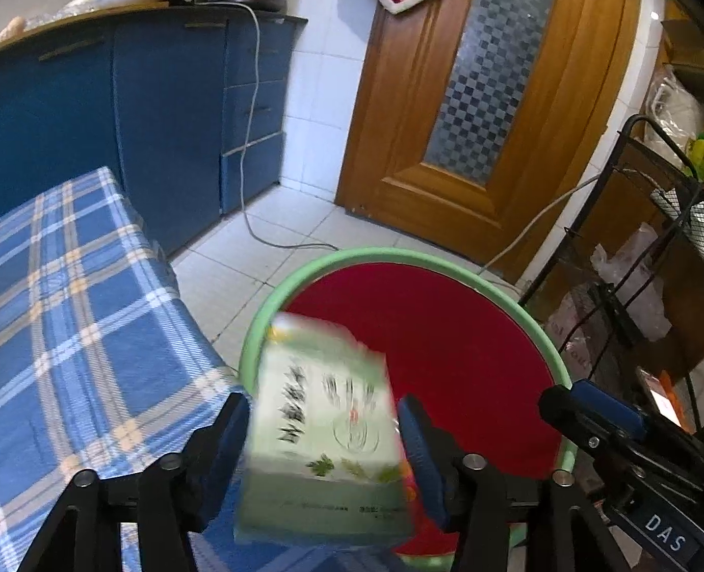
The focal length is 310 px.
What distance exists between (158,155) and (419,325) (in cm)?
77.3

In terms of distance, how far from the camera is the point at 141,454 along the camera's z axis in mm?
97

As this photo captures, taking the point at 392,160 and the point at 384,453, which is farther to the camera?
the point at 392,160

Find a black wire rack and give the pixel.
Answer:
[669, 270]

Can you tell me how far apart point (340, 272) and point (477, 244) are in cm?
108.6

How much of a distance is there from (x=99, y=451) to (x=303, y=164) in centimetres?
134.6

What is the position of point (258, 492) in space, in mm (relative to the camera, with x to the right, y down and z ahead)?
(-26, 58, 72)

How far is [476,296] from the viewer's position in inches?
10.73

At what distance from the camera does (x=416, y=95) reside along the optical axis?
2.982 feet

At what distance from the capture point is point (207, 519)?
56 millimetres

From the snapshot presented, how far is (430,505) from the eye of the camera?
0.068 meters

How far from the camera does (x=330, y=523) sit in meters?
0.071

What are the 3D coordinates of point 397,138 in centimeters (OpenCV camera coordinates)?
(17.0, -52.7, 103.2)

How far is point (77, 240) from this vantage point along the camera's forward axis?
0.176 m

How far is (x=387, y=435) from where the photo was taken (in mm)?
98

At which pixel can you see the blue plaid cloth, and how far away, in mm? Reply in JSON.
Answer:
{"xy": [79, 327], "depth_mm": 129}

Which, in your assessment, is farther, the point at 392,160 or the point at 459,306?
the point at 392,160

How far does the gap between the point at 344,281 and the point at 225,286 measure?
0.753 meters

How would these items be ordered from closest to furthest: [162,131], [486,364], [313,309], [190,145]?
1. [313,309]
2. [486,364]
3. [162,131]
4. [190,145]
